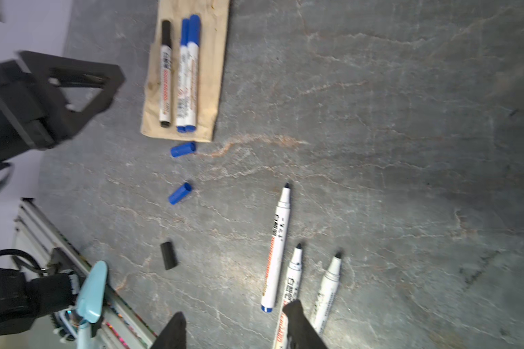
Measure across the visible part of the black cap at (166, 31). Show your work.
Actual span ≈ 3.4 cm
Edge pixels: (166, 20), (166, 45)
Apparent span = 45 − 20 = 25 px
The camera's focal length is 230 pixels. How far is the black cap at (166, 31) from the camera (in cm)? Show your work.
Distance from the camera = focal length × actual span ÷ apparent span = 230 × 3.4 ÷ 25 = 31.3 cm
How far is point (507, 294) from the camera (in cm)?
15.8
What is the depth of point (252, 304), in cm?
25.4
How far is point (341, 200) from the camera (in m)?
0.213
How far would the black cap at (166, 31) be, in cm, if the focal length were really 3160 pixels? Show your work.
Distance from the camera = focal length × actual span ÷ apparent span = 3160 × 3.4 ÷ 25 = 429.8 cm
